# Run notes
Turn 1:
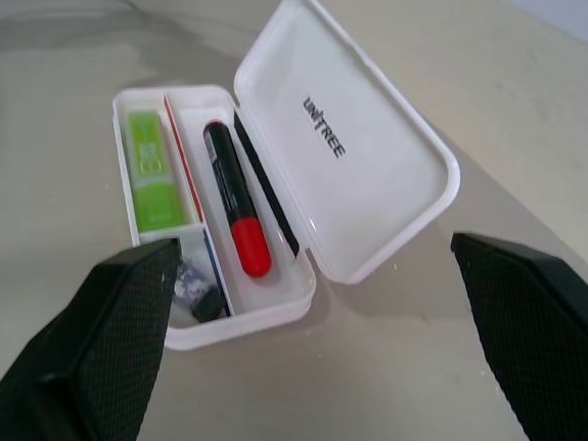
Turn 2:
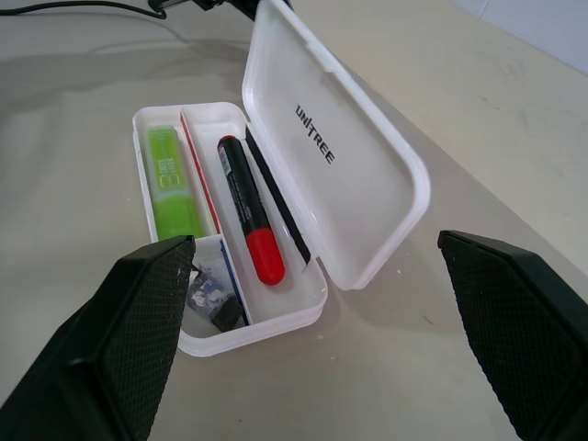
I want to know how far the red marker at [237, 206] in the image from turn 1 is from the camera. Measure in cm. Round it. 25 cm.
